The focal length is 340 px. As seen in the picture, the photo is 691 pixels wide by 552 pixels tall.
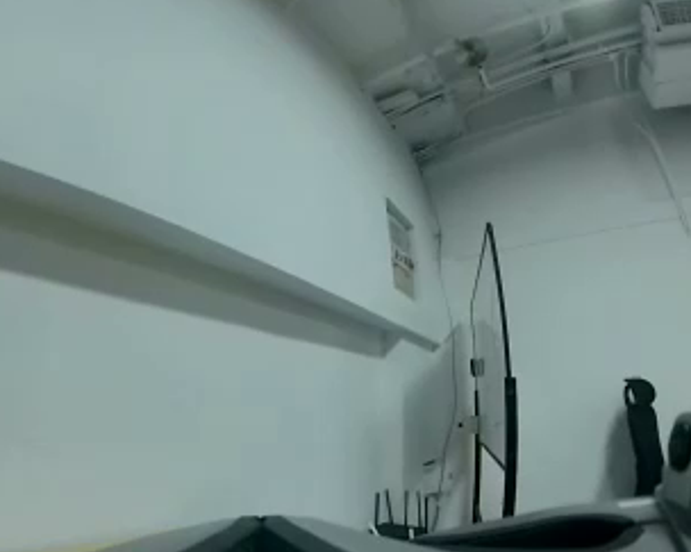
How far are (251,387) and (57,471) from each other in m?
0.607

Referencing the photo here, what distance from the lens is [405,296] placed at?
6.279 ft

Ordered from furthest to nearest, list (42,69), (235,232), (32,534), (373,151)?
(373,151) > (235,232) > (42,69) > (32,534)

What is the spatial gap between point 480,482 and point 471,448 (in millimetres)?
243

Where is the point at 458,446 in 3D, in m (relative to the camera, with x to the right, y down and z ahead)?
(0.780, 1.071, 2.109)

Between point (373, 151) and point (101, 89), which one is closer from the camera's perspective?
point (101, 89)

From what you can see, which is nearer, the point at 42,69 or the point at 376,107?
the point at 42,69

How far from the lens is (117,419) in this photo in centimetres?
60.0

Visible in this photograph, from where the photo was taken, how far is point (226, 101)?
3.266 ft

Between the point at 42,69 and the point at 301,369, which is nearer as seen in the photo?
the point at 42,69

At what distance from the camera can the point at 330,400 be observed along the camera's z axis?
1.346 metres

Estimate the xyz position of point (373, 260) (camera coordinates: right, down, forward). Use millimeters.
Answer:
(132, -74, 1638)

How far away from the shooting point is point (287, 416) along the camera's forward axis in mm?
1097

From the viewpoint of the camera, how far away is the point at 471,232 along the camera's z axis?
8.513ft

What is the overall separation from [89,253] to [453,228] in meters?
2.474

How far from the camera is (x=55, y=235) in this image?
58.9 centimetres

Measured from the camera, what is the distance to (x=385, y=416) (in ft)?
5.648

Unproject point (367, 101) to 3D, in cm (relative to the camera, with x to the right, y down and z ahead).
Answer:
(17.5, -113.4, 222.6)

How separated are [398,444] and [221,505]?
3.554 feet

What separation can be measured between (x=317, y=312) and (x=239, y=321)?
440 millimetres

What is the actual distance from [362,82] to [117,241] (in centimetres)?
200.6

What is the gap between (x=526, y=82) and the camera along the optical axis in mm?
2401

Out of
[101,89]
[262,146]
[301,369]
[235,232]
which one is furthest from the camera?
[301,369]
